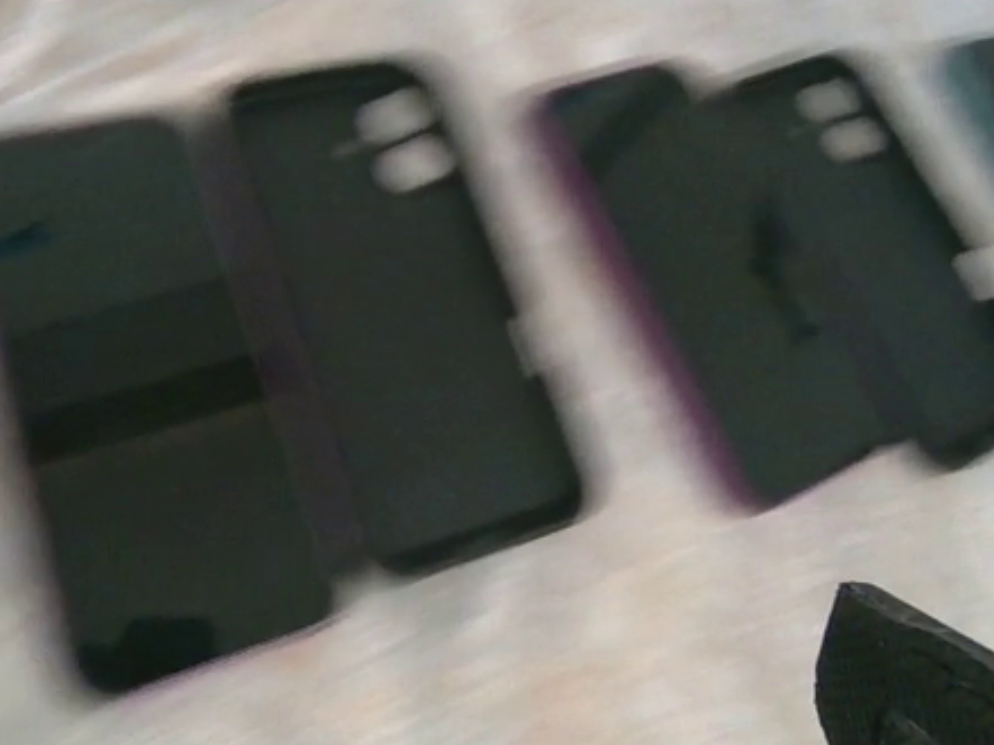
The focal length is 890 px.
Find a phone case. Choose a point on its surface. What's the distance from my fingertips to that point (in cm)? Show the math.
Where the fingertips would meet: at (396, 638), depth ~ 9.6 cm
Phone case: at (410, 308), depth ~ 25.3 cm
Forward = object depth - fingertip depth = 25.3 - 9.6 = 15.7 cm
Right of the fingertips ~ 0.6 cm
Down from the fingertips ~ -4.0 cm
Distance = sqrt(forward**2 + right**2 + down**2) = sqrt(15.7**2 + 0.6**2 + (-4.0)**2) = 16.2 cm
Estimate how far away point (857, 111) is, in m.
0.334
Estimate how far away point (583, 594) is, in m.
0.238
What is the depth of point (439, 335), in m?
0.253
